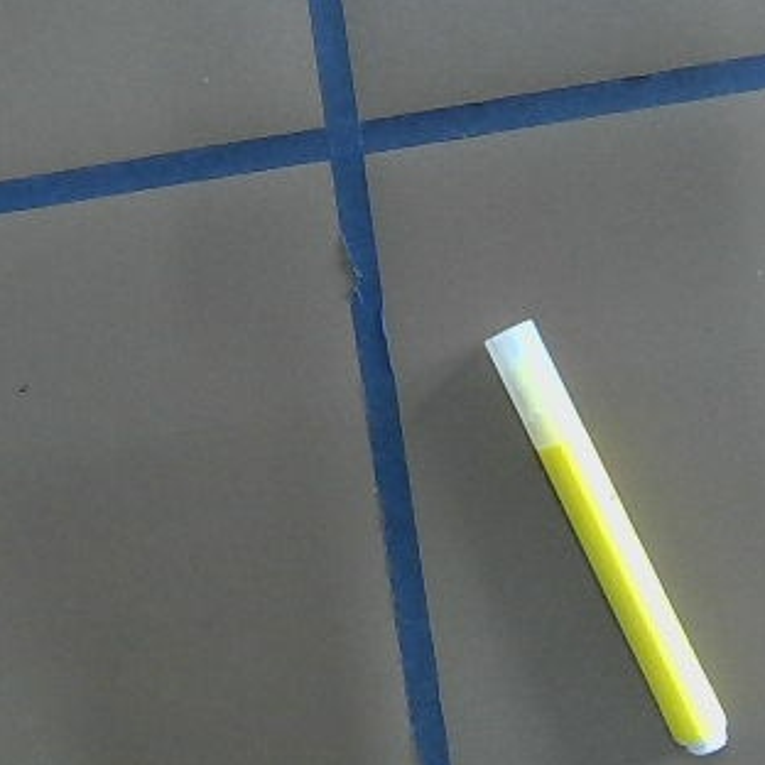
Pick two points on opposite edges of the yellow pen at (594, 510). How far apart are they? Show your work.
Actual size ≈ 13.3 cm
Opposite edges: (507, 329), (710, 751)
Size in the image = √((710 − 507)² + (751 − 329)²) = 468 px
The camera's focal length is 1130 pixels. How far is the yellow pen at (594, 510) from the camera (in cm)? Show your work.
Distance from the camera = focal length × actual size / size in the image = 1130 × 13.3 / 468 = 32.1 cm
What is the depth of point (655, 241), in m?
0.335
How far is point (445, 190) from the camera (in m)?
0.340
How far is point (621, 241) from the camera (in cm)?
33.6
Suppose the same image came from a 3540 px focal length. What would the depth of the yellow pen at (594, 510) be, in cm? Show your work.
Distance from the camera = focal length × actual size / size in the image = 3540 × 13.3 / 468 = 100.6 cm
